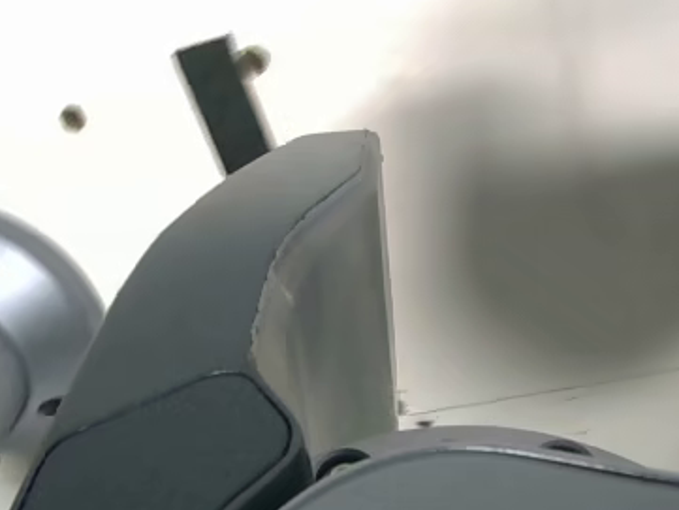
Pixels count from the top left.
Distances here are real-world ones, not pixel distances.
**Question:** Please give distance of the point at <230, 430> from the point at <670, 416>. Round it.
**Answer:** 23 centimeters

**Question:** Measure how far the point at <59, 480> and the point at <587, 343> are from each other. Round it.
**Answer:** 21 centimeters

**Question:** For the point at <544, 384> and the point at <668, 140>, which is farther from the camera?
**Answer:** The point at <544, 384>

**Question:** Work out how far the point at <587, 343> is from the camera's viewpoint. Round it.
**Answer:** 25 centimeters

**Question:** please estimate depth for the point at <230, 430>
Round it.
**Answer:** 7 centimeters

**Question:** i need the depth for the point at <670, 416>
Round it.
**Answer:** 26 centimeters

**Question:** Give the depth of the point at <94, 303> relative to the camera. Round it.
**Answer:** 27 centimeters

